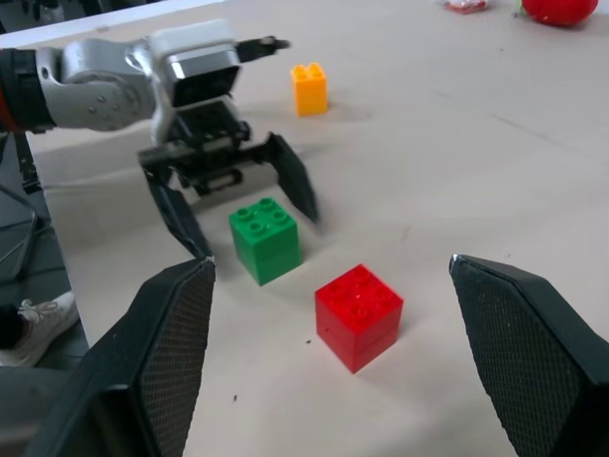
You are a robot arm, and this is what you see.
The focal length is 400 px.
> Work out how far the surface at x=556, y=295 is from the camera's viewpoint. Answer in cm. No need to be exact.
7 centimeters.
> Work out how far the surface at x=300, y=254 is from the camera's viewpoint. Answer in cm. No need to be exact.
25 centimeters.
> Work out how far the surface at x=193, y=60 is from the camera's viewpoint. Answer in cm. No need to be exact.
22 centimeters.
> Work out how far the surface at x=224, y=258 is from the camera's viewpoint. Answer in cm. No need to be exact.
26 centimeters.
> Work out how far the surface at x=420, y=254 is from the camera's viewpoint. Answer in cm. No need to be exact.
25 centimeters.
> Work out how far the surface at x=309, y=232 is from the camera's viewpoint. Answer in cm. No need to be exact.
27 centimeters.
